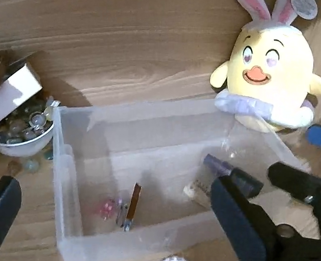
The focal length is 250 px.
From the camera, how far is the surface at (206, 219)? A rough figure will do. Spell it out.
Twenty centimetres.
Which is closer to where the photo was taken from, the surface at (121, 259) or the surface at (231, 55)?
The surface at (121, 259).
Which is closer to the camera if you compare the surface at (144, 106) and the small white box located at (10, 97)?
The small white box located at (10, 97).
